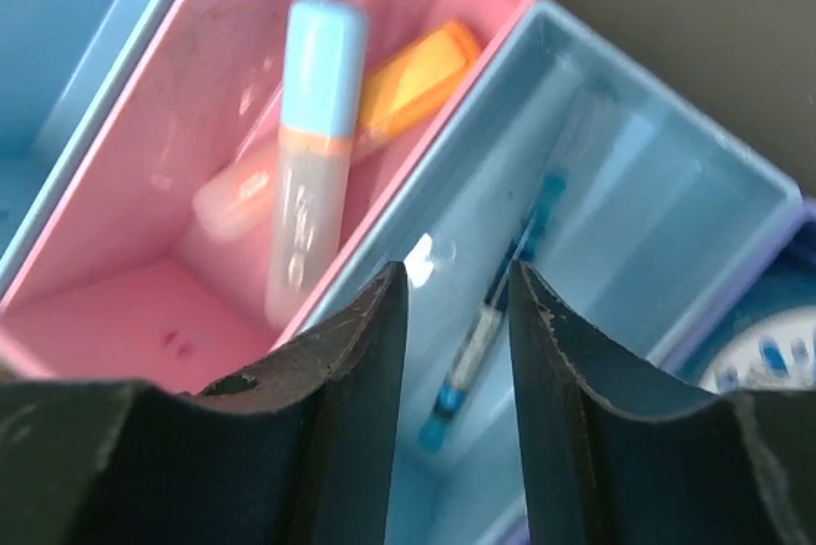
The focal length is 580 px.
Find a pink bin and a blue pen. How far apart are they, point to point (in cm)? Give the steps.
Pink bin: at (123, 290), depth ≈ 19.9 cm
Blue pen: at (467, 367), depth ≈ 20.9 cm
Difference in the image plane ≈ 12.3 cm
Depth difference = 20.9 − 19.9 = 1.0 cm
Straight-line distance = √(difference in the image plane² + depth difference²) = √(12.3² + 1.0²) = 12.3 cm
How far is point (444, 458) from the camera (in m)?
0.221
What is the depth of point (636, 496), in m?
0.051
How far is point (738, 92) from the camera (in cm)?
19.2
